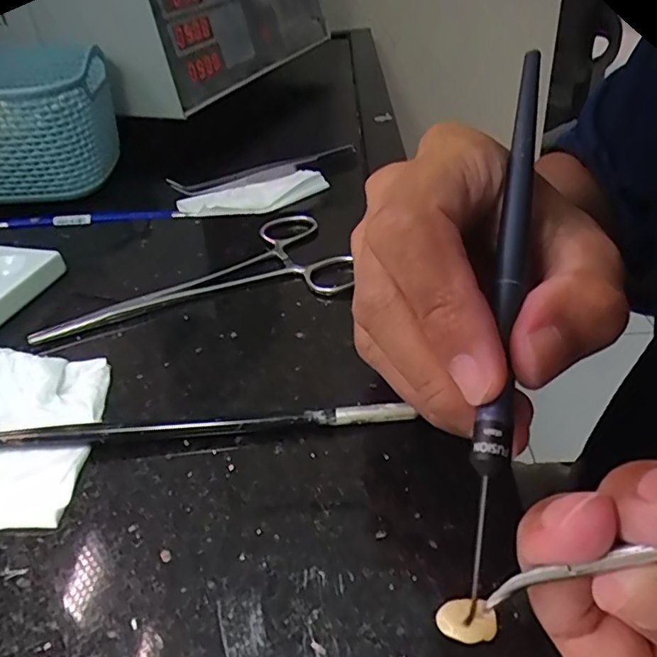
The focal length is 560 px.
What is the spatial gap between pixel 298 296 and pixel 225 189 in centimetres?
17.7

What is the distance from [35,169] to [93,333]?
20.8 centimetres

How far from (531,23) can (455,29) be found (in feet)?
0.526

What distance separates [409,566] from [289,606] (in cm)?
3.3

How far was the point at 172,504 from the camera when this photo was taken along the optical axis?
16.8 centimetres

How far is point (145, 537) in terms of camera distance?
160 mm

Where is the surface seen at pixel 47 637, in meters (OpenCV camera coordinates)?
(-0.070, 0.077, 0.139)

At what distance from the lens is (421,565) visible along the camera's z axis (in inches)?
5.78

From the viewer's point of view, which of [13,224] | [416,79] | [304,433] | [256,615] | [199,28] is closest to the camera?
[256,615]

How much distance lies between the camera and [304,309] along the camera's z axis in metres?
0.244

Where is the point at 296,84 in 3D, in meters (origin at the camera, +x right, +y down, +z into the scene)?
(-0.036, -0.276, 0.627)

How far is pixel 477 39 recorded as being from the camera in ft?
3.220

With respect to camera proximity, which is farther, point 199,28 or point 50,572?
point 199,28

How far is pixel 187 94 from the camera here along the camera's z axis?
0.459 metres

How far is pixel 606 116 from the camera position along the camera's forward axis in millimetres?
339

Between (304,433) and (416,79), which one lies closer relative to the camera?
(304,433)

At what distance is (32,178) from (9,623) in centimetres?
33.3

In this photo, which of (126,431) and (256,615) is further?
(126,431)

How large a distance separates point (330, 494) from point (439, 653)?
0.170ft

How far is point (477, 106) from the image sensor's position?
100.7 centimetres

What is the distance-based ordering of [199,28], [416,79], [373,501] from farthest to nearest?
1. [416,79]
2. [199,28]
3. [373,501]

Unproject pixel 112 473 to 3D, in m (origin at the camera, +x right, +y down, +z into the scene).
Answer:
(-0.069, 0.047, 0.178)

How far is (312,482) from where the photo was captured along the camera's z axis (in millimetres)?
170
